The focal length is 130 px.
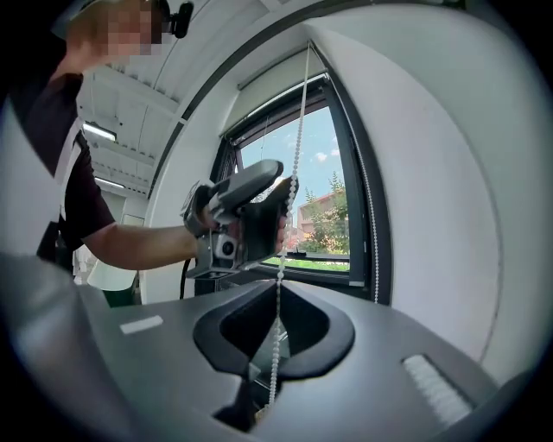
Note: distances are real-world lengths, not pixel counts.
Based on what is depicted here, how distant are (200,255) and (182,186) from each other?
586 millimetres

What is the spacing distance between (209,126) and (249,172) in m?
0.854

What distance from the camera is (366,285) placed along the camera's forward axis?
0.229 m

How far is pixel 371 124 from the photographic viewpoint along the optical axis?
0.782 feet

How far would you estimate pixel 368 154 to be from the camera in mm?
242

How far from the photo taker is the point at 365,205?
265 mm

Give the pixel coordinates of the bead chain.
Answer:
(294,165)

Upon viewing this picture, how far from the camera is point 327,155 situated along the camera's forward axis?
48.8 cm

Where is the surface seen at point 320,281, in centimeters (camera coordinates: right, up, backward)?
(9.4, -15.0, -28.5)

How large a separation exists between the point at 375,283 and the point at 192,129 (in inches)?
39.66

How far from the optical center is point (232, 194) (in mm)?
139

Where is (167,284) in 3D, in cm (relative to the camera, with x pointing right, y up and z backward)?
(-52.1, -30.0, -44.4)

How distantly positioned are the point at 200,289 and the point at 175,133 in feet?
7.048

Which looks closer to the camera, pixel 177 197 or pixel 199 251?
pixel 199 251

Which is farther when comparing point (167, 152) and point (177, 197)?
point (167, 152)

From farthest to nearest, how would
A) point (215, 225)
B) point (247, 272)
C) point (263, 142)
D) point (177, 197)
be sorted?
point (263, 142), point (177, 197), point (247, 272), point (215, 225)

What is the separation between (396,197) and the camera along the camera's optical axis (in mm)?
197

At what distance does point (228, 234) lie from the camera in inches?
6.60
